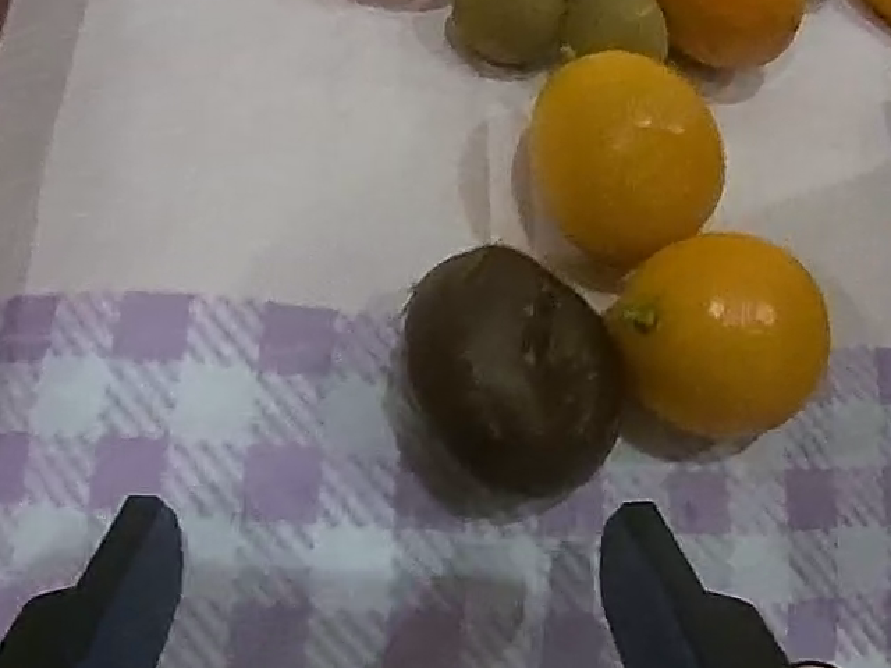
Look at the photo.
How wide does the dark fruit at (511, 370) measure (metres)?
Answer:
approx. 0.040 m
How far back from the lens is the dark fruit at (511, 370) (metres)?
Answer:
approx. 0.124 m
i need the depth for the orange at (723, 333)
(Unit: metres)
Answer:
approx. 0.127 m
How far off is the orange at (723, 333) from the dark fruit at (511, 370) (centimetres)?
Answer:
approx. 3.5 cm
